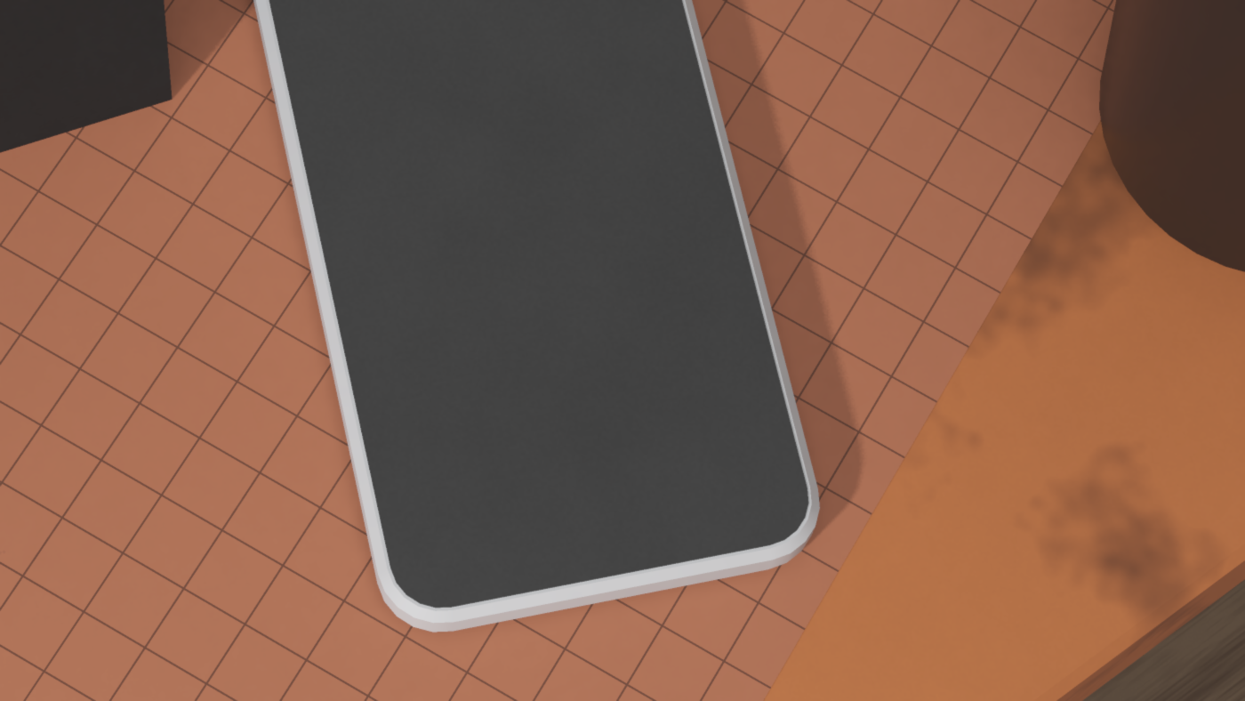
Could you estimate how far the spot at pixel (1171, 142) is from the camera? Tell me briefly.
About 58.4 centimeters from the camera.
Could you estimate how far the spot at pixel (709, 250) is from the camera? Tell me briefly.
About 59.9 centimeters from the camera.
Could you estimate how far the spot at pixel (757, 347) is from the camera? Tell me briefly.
About 59.3 centimeters from the camera.
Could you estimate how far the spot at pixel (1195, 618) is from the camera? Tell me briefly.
About 132.3 centimeters from the camera.
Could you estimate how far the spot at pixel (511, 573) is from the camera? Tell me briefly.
About 57.6 centimeters from the camera.
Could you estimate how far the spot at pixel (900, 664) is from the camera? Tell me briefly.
About 58.5 centimeters from the camera.
